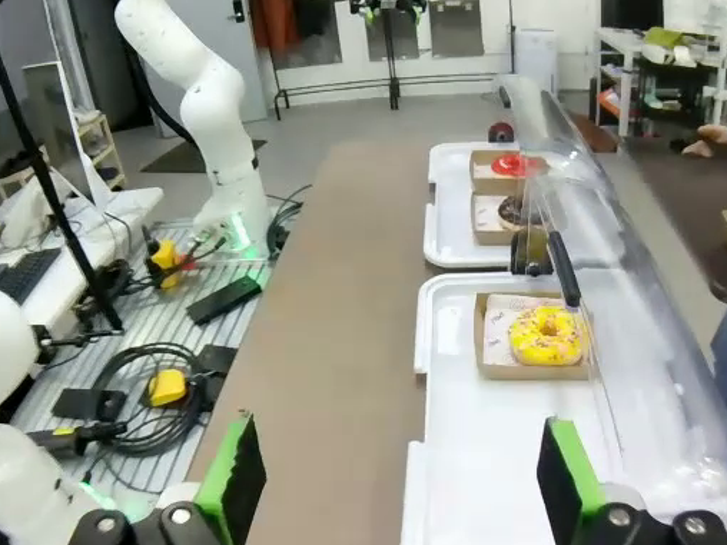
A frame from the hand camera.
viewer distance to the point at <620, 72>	2.820 meters
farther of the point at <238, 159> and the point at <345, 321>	the point at <238, 159>
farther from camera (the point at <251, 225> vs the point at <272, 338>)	the point at <251, 225>
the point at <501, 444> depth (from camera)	0.495 meters
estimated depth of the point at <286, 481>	0.500 meters
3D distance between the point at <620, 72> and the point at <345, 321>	2.996 meters
